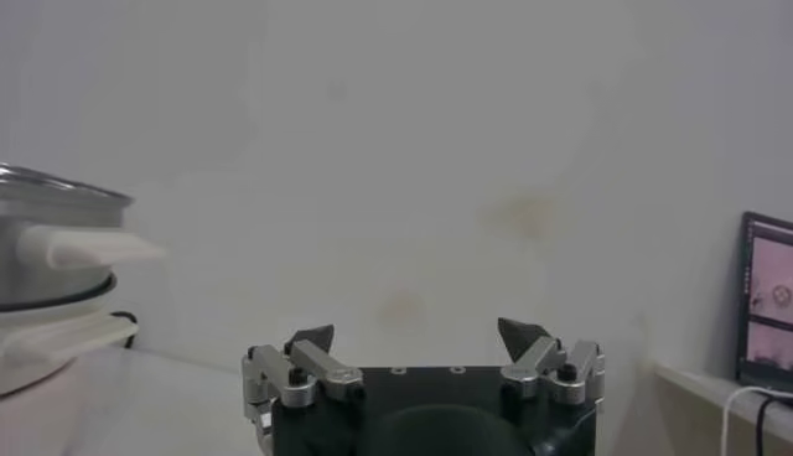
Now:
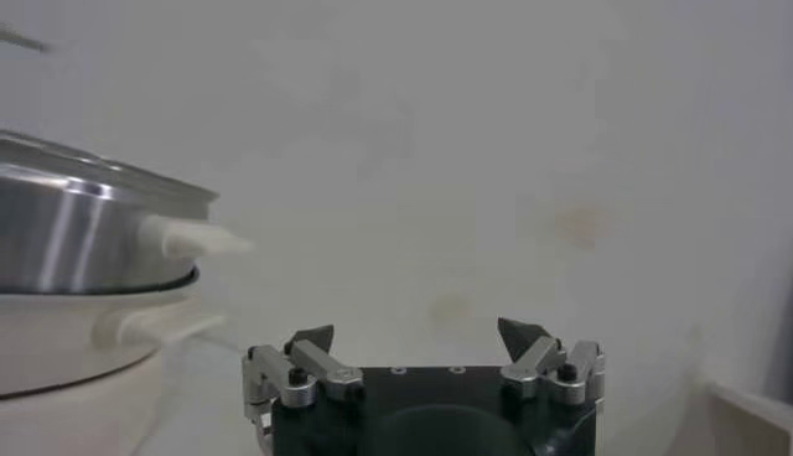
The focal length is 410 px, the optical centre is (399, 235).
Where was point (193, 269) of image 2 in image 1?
[110, 278]
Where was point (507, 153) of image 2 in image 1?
[451, 146]
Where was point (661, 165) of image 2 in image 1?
[602, 154]
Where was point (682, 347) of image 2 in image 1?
[629, 332]
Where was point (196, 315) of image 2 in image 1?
[102, 328]
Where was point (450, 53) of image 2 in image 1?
[390, 47]
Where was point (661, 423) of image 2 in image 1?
[611, 406]
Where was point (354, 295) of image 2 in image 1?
[303, 297]
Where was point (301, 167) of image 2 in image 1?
[243, 168]
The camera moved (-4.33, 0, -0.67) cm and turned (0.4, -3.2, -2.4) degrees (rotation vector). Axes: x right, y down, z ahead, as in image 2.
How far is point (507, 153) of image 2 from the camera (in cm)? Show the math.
Same point in image 1: (451, 146)
Lens distortion: small
Without the rotation = (451, 146) rotated by (-0.4, 3.2, 2.4) degrees = (478, 151)
Disparity in x = 478 - 507 = -29 px
Pixels from centre = 478 - 399 = 79 px
Depth = (focal length · move right - pixels from centre · move ahead) / disparity = (410 · (-4.33) - 79 · (-0.67)) / (-29) = (-1775.3 - (-52.93)) / (-29) = -1722.37 / (-29) = 59.4 cm
